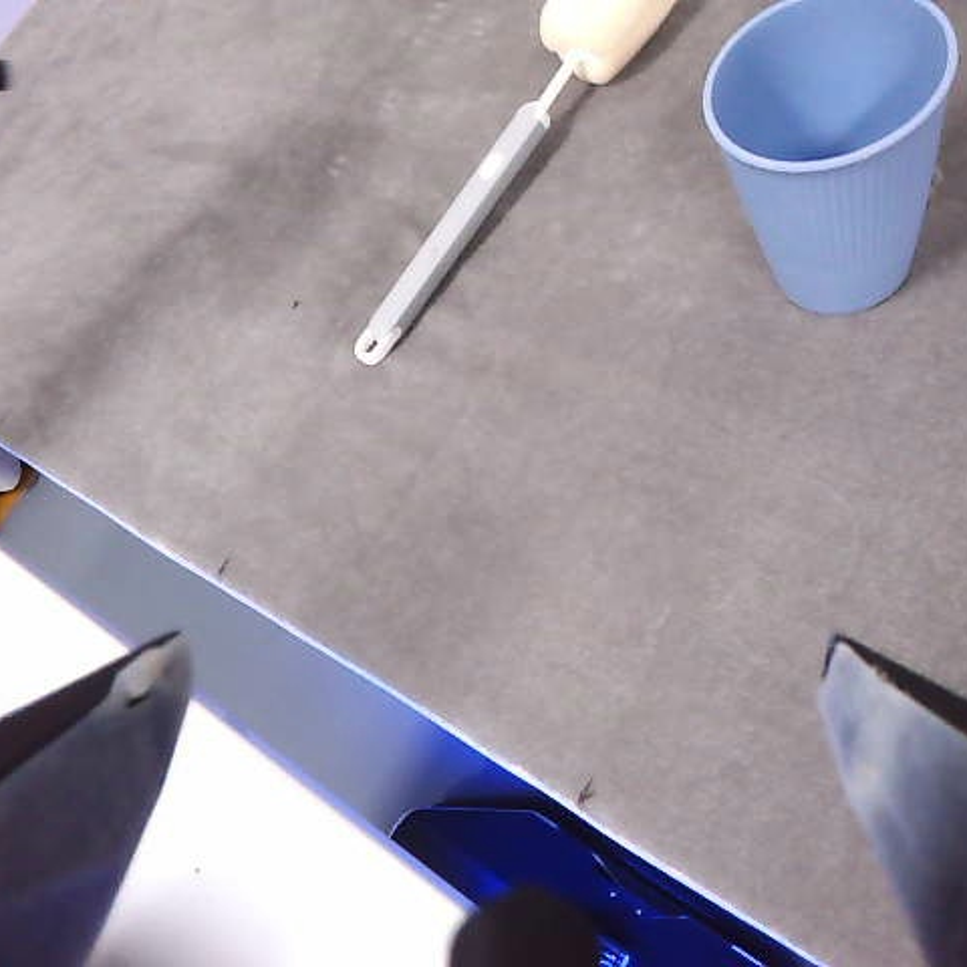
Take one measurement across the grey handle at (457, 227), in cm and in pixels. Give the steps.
Physical size ~ 16.5 cm
Endpoints: (362, 362), (541, 108)
Size in pixels = sqrt((541 - 362)**2 + (362 - 108)**2) = 311 px
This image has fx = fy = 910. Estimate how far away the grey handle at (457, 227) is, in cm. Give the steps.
Depth = focal length * physical size / size in pixels = 910 * 16.5 / 311 = 48.3 cm
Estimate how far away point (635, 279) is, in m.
0.434
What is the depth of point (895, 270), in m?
0.365
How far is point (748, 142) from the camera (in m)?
0.353
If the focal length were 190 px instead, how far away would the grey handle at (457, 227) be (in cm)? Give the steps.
Depth = focal length * physical size / size in pixels = 190 * 16.5 / 311 = 10.1 cm
